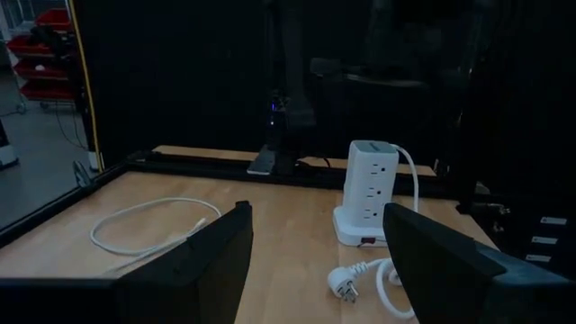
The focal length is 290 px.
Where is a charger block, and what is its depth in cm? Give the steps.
Location: (373, 156)
Endpoints: (357, 244), (372, 140)
Size in pixels = sqrt((372 - 357)^2 + (244 - 140)^2) = 105 px
Real size: about 15.8 cm
Distance from the camera = focal length * real size / size in pixels = 290 * 15.8 / 105 = 43.6 cm
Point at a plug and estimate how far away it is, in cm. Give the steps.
Location: (340, 277)
Endpoints: (328, 284), (354, 284)
Size in pixels = 354 - 328 = 26 px
Real size: about 3.0 cm
Distance from the camera = focal length * real size / size in pixels = 290 * 3.0 / 26 = 33.5 cm
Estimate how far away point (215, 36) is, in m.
1.060
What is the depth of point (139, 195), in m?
0.553
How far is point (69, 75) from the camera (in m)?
2.189
